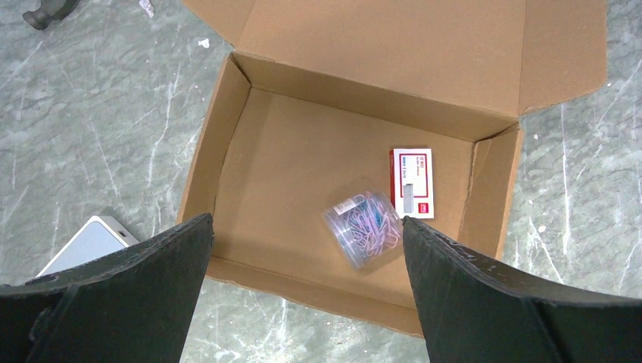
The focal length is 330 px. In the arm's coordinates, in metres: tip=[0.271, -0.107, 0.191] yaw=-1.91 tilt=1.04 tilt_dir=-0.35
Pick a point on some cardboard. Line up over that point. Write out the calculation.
Cardboard: pixel (341, 88)
Spot straight below the gripper: (311, 228)
Gap right in the image ≈ 0.027 m
Gap up in the image ≈ 0.125 m
Image right, in the arm's axes = (cos(yaw), sin(yaw)) = (cos(-1.91), sin(-1.91)) = (-0.333, -0.943)
Image up, in the arm's axes = (-sin(yaw), cos(yaw)) = (0.943, -0.333)
Move = gap right × image right + gap up × image up = 0.027 × (-0.333, -0.943) + 0.125 × (0.943, -0.333) = (0.109, -0.067) m
Target = tip + move = (0.271, -0.107) + (0.109, -0.067) = (0.380, -0.174) m
Length of the move = √(0.109² + (-0.067)²) = 0.128 m
Already lined up (within 0.02 m)? 0.128 ≥ 0.02, so no
